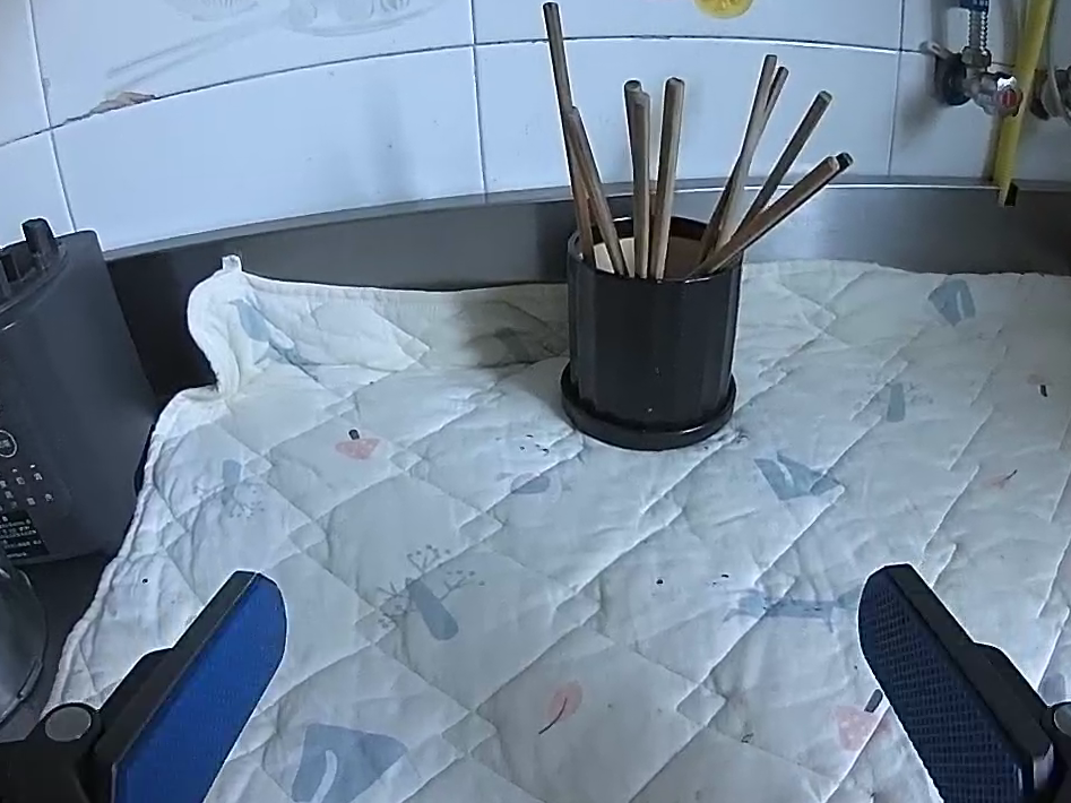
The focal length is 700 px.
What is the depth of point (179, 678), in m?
0.076
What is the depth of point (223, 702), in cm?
8.4
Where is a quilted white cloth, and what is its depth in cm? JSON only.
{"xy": [570, 770], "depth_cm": 24.2}
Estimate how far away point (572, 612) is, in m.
0.313
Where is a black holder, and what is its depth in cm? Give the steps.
Location: (646, 382)
Edge pixels: (569, 341), (732, 350)
Apparent size = √((732 - 569)² + (350 - 341)²) = 163 px
Actual size ≈ 9.8 cm
Depth = focal length · actual size / apparent size = 700 · 9.8 / 163 = 42.1 cm
